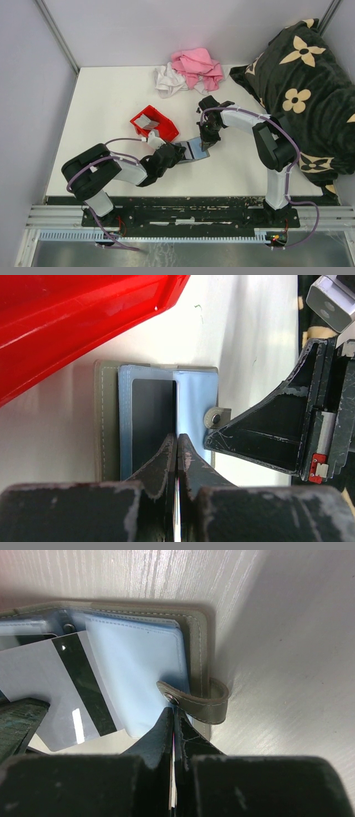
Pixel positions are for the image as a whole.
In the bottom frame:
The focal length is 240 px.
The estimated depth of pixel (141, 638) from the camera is 12cm.
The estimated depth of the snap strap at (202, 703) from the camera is 12cm.
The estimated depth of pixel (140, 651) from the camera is 12cm.
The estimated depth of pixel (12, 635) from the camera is 12cm.
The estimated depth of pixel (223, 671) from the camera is 12cm.
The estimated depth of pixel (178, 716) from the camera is 12cm.
